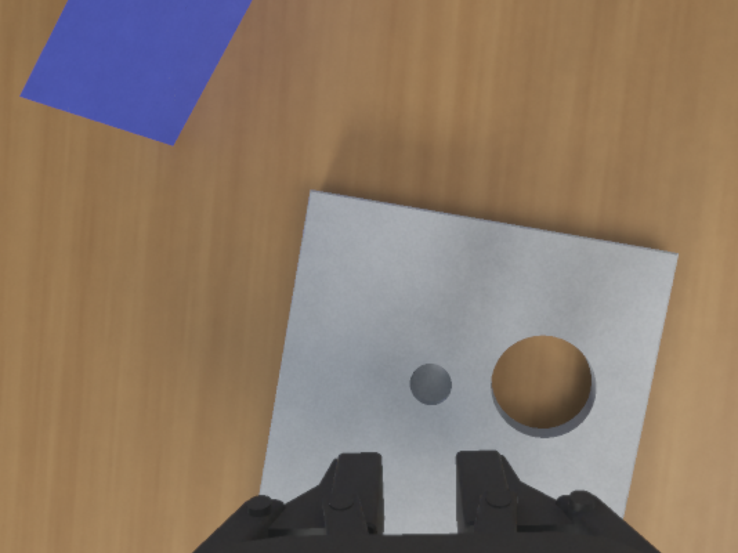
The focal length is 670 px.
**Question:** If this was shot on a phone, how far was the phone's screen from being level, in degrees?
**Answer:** 12

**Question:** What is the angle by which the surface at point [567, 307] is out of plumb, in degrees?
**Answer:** 90

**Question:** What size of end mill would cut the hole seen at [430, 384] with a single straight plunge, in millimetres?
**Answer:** 10

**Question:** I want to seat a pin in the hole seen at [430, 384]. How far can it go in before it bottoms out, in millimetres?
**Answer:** 4

